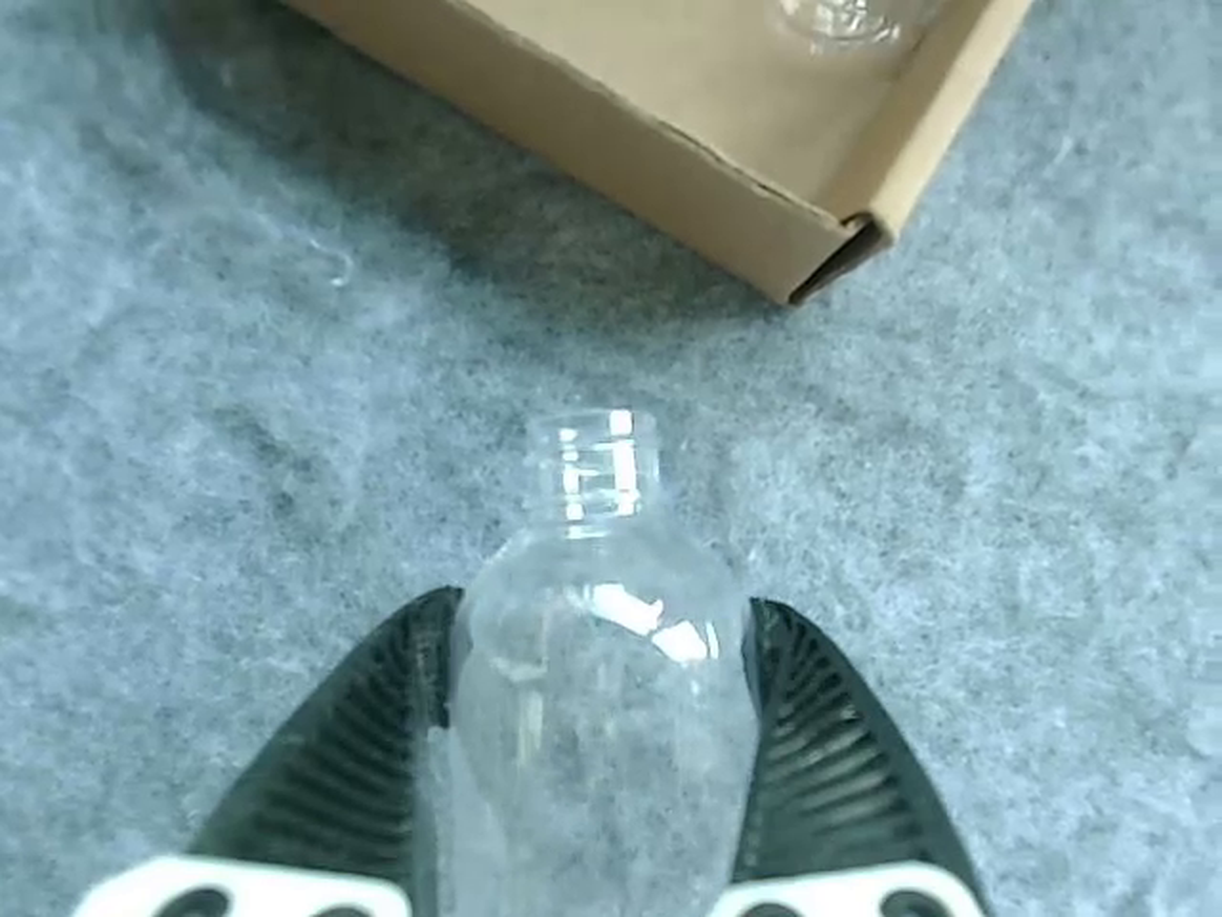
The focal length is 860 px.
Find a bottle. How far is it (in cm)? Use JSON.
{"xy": [558, 801], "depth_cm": 11.8}
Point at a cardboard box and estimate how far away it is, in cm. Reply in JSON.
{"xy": [783, 161], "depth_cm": 16.6}
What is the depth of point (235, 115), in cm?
15.6
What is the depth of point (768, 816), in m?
0.087
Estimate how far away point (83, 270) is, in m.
0.150
